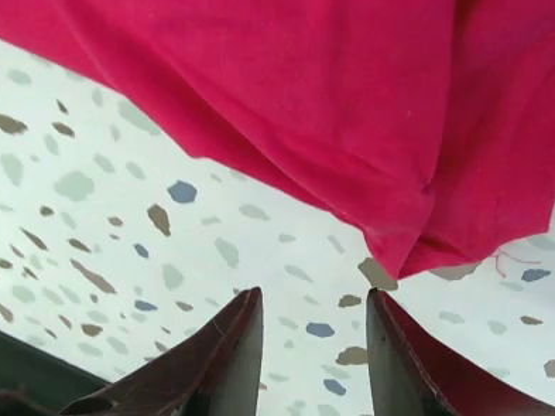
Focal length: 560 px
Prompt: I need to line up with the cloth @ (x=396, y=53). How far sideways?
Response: Best guess: 0.024 m right.

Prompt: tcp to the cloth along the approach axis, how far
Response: The cloth: 0.058 m.

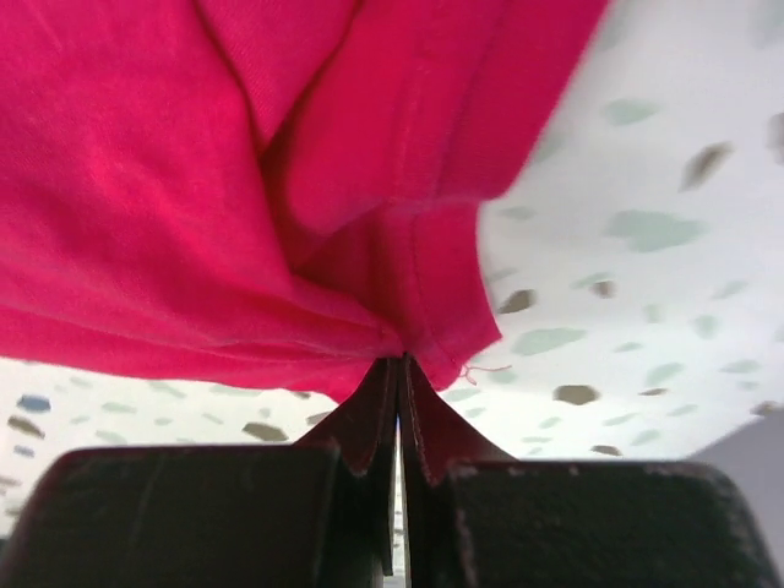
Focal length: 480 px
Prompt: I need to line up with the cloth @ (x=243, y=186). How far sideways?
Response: Best guess: 0.035 m left.

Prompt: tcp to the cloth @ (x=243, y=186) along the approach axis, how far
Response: The cloth @ (x=243, y=186): 0.008 m.

